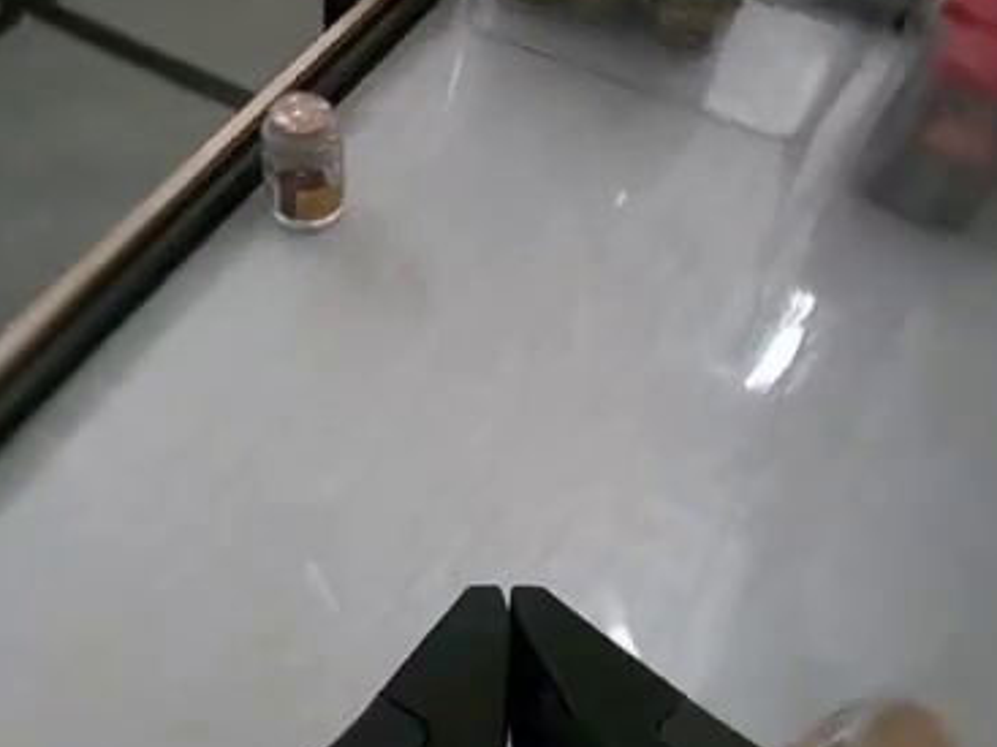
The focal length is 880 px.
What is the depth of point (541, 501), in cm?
39.3
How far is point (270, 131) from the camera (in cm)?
42.6
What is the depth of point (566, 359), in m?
0.433
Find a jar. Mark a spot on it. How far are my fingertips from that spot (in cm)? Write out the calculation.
Where the fingertips would meet: at (513, 631), depth: about 11.0 cm
Jar: at (302, 134), depth: about 42.0 cm
Forward = object depth - fingertip depth = 42.0 - 11.0 = 31.0 cm
Right of the fingertips: about -7.2 cm
Down from the fingertips: about -18.3 cm
Total distance = sqrt(forward^2 + right^2 + down^2) = sqrt(31.0^2 + (-7.2)^2 + (-18.3)^2) = 36.7 cm
